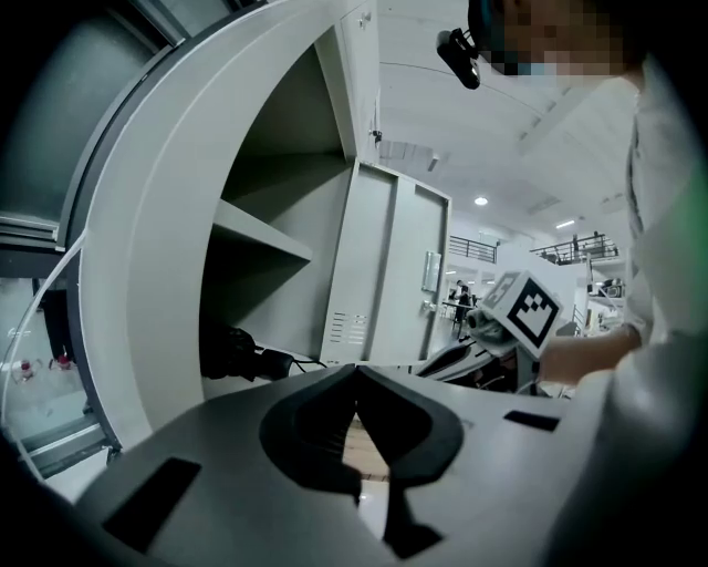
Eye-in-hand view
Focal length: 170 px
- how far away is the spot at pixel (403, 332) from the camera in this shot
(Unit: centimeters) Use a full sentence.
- The spot at pixel (403, 332) lies at roughly 34.8 cm from the camera.
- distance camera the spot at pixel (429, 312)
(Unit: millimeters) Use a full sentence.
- Seen from the camera, the spot at pixel (429, 312) lies at a depth of 369 mm.
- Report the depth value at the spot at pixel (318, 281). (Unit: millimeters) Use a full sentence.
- The distance between the lens and the spot at pixel (318, 281) is 317 mm.
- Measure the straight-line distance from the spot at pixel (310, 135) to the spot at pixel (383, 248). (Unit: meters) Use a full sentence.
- The real-world distance between the spot at pixel (310, 135) and the spot at pixel (383, 248) is approximately 0.270 m.
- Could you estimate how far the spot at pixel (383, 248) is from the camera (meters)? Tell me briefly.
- The depth of the spot at pixel (383, 248) is 0.325 m.
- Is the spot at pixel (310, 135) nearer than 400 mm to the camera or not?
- yes
